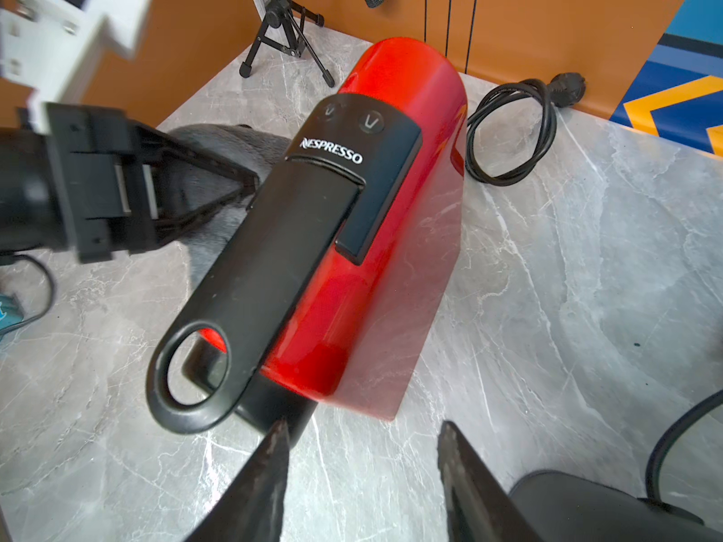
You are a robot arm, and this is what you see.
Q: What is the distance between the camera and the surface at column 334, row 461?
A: approximately 27.0 centimeters
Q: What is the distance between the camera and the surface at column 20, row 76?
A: approximately 14.7 centimeters
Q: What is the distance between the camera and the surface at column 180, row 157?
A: approximately 18.0 centimeters
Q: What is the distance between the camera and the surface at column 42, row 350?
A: approximately 36.6 centimeters
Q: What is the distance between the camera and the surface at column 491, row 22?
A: approximately 38.9 centimeters
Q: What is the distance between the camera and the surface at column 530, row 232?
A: approximately 32.3 centimeters
